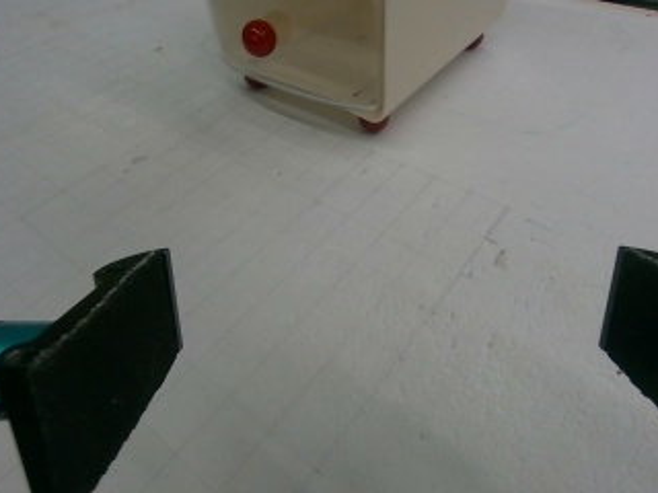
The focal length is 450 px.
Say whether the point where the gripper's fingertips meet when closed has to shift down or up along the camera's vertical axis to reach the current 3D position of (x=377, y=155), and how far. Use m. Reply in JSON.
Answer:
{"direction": "up", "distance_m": 0.056}

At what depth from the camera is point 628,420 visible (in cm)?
13.9

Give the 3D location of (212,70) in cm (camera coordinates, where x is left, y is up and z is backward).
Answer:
(8.2, 12.5, -31.9)

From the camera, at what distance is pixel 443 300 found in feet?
0.571

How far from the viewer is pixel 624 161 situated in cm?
22.3

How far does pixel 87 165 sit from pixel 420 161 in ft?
0.603

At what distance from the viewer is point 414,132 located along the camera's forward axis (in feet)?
0.826

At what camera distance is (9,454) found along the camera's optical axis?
0.147 meters

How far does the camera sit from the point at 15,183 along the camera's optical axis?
0.807 feet

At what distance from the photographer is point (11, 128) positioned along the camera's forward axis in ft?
0.934

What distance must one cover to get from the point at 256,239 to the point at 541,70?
0.733 ft

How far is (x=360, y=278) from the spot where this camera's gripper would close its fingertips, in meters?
0.073

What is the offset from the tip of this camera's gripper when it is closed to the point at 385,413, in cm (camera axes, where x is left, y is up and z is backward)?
(-0.7, -4.9, -3.4)

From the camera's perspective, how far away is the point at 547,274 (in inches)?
7.05

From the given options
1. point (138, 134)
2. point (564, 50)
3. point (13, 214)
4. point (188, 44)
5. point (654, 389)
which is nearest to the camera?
point (654, 389)

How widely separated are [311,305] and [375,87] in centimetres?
11.5

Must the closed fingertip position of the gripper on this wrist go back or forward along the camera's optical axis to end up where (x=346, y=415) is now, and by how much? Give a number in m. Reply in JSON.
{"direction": "forward", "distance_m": 0.035}

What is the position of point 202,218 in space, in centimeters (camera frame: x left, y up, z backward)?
(6.0, 1.3, -21.6)

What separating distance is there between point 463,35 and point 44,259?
0.850ft

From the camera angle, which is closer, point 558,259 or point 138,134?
point 558,259

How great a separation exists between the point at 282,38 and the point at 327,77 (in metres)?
0.029

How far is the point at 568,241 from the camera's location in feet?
0.622

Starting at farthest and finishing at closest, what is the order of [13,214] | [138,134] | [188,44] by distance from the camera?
1. [188,44]
2. [138,134]
3. [13,214]

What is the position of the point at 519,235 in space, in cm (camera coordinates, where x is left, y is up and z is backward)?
(-8.4, 0.5, -19.4)

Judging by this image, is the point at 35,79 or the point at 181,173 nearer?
the point at 181,173

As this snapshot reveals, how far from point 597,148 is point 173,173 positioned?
22.6 centimetres

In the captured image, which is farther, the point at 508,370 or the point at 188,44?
the point at 188,44
